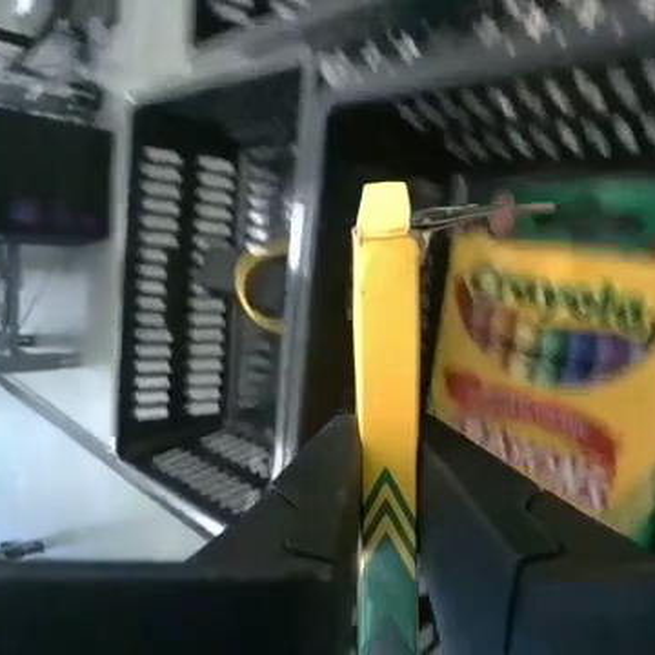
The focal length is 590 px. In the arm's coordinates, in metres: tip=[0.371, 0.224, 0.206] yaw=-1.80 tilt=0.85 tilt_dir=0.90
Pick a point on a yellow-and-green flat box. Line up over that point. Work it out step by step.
Yellow-and-green flat box: pixel (384, 328)
Where the gripper would land: (536, 405)
Offset right in the picture ≈ 0.012 m, after correcting for the viewing angle (in raw pixels, the point is left of the landing spot)
Offset up in the picture ≈ 0.020 m
Picture right, in the arm's axes = (cos(yaw), sin(yaw)) = (cos(-1.80), sin(-1.80)) = (-0.227, -0.974)
Picture up, in the arm's axes = (-sin(yaw), cos(yaw)) = (0.974, -0.227)
Move = offset right × picture right + offset up × picture up = 0.012 × (-0.227, -0.974) + 0.020 × (0.974, -0.227) = (0.017, -0.016) m
Goal = tip + move = (0.371, 0.224) + (0.017, -0.016) = (0.388, 0.208) m
Distance to move = √(0.017² + (-0.016)²) = 0.023 m
Lined up before moving (within 0.02 m)? 0.023 ≥ 0.02, so no
